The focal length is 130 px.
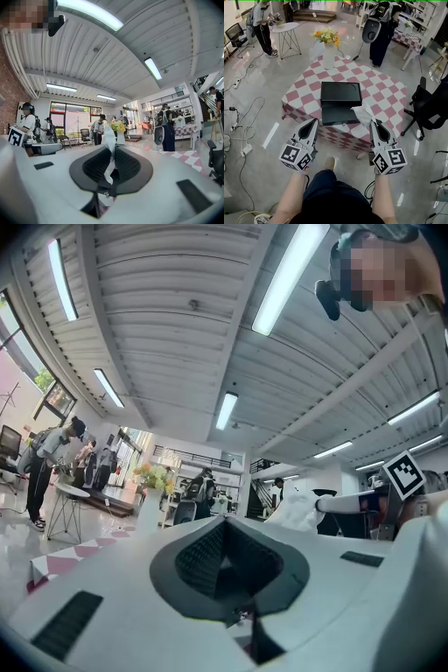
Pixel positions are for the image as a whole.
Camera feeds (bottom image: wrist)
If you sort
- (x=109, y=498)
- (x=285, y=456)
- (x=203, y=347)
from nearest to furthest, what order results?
(x=203, y=347) → (x=109, y=498) → (x=285, y=456)

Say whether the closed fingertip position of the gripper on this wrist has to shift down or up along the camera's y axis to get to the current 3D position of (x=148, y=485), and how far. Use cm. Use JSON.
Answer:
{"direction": "down", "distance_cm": 10.7}

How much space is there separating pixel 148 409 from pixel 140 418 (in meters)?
0.819

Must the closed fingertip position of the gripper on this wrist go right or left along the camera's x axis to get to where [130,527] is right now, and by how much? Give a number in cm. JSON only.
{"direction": "left", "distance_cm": 50.0}

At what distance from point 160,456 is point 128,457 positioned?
4.914ft

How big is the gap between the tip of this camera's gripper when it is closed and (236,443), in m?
4.441

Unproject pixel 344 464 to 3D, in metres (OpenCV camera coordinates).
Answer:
(4.864, 0.667, 4.196)

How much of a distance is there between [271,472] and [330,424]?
10.070 feet

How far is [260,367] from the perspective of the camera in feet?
5.968

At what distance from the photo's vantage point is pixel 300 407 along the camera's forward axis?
2428mm

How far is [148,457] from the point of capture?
16.906 ft

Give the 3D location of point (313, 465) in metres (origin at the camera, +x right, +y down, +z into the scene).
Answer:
(3.670, 0.744, 4.754)

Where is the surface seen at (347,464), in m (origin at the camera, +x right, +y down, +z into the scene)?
(5.057, 0.715, 4.215)

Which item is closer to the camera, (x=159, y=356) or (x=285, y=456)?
(x=159, y=356)

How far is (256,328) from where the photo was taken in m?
1.026

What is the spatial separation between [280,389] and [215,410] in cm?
153.3

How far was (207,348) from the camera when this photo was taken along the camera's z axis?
1.667 metres

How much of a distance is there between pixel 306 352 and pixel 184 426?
3.562m

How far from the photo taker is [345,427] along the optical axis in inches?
102.97

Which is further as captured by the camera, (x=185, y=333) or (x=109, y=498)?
(x=109, y=498)

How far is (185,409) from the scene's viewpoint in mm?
3096

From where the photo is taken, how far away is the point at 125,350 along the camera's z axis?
5.592 ft

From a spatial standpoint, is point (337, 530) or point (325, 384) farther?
point (325, 384)

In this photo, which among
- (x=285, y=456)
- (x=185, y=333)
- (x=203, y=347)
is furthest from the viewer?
(x=285, y=456)

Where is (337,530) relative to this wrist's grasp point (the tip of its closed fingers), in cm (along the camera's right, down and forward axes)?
(97.0, 67.7, 70.9)

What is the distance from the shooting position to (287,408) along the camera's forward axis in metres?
2.536

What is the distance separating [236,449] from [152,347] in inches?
145.25
